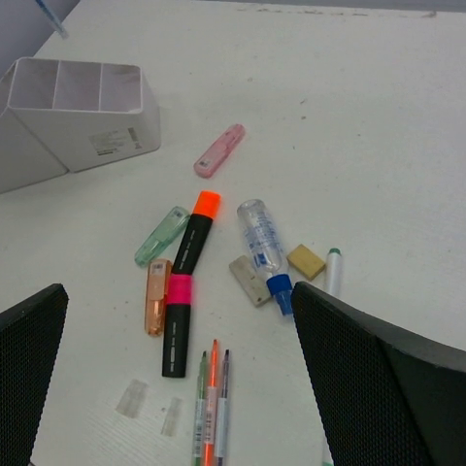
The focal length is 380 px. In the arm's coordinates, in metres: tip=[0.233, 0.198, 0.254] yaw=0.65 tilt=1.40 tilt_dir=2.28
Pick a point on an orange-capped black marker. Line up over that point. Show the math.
Orange-capped black marker: pixel (194, 233)
Spot straight below the gripper: (269, 381)
Error right in the picture ≈ -0.062 m
Error up in the picture ≈ 0.159 m
Picture right, in the arm's axes = (cos(yaw), sin(yaw)) = (cos(0.65), sin(0.65)) = (0.796, 0.605)
Picture up, in the arm's axes = (-sin(yaw), cos(yaw)) = (-0.605, 0.796)
Move = error right × picture right + error up × picture up = -0.062 × (0.796, 0.605) + 0.159 × (-0.605, 0.796) = (-0.146, 0.089) m
Target = tip + move = (0.233, 0.198) + (-0.146, 0.089) = (0.087, 0.287) m
Distance to move = √((-0.146)² + 0.089²) = 0.171 m
Already lined up (within 0.02 m)? 0.171 ≥ 0.02, so no
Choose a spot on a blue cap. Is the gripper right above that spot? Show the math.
Blue cap: pixel (280, 284)
Spot straight below the gripper: (269, 381)
Error right in the picture ≈ 0.024 m
Error up in the picture ≈ 0.082 m
Picture right, in the arm's axes = (cos(yaw), sin(yaw)) = (cos(0.65), sin(0.65)) = (0.796, 0.605)
Picture up, in the arm's axes = (-sin(yaw), cos(yaw)) = (-0.605, 0.796)
Move = error right × picture right + error up × picture up = 0.024 × (0.796, 0.605) + 0.082 × (-0.605, 0.796) = (-0.031, 0.080) m
Target = tip + move = (0.233, 0.198) + (-0.031, 0.080) = (0.202, 0.278) m
Distance to move = √((-0.031)² + 0.080²) = 0.086 m
Lined up (within 0.02 m)? 0.086 ≥ 0.02, so no
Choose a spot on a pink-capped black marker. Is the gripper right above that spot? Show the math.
Pink-capped black marker: pixel (175, 325)
Spot straight below the gripper: (269, 381)
Error right in the picture ≈ -0.085 m
Error up in the picture ≈ 0.057 m
Picture right, in the arm's axes = (cos(yaw), sin(yaw)) = (cos(0.65), sin(0.65)) = (0.796, 0.605)
Picture up, in the arm's axes = (-sin(yaw), cos(yaw)) = (-0.605, 0.796)
Move = error right × picture right + error up × picture up = -0.085 × (0.796, 0.605) + 0.057 × (-0.605, 0.796) = (-0.102, -0.006) m
Target = tip + move = (0.233, 0.198) + (-0.102, -0.006) = (0.131, 0.192) m
Distance to move = √((-0.102)² + (-0.006)²) = 0.102 m
Lined up (within 0.02 m)? 0.102 ≥ 0.02, so no
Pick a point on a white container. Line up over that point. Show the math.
White container: pixel (87, 136)
Spot straight below the gripper: (269, 381)
Error right in the picture ≈ -0.187 m
Error up in the picture ≈ 0.301 m
Picture right, in the arm's axes = (cos(yaw), sin(yaw)) = (cos(0.65), sin(0.65)) = (0.796, 0.605)
Picture up, in the arm's axes = (-sin(yaw), cos(yaw)) = (-0.605, 0.796)
Move = error right × picture right + error up × picture up = -0.187 × (0.796, 0.605) + 0.301 × (-0.605, 0.796) = (-0.331, 0.126) m
Target = tip + move = (0.233, 0.198) + (-0.331, 0.126) = (-0.098, 0.324) m
Distance to move = √((-0.331)² + 0.126²) = 0.354 m
Already lined up (within 0.02 m)? 0.354 ≥ 0.02, so no
